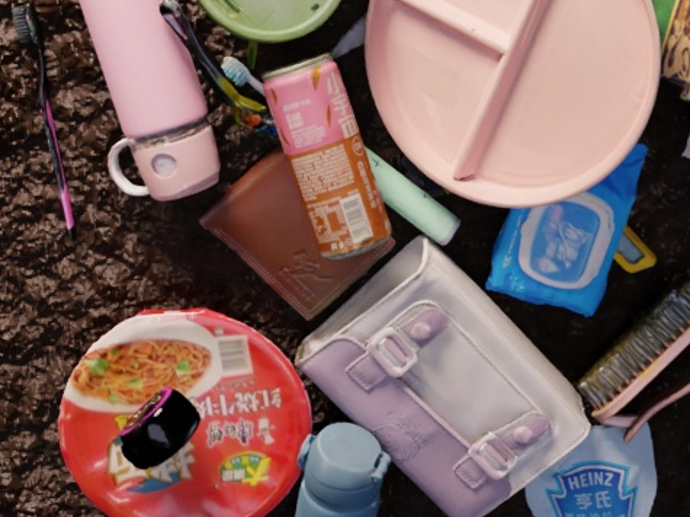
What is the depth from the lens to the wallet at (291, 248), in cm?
104.7
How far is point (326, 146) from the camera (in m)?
0.962
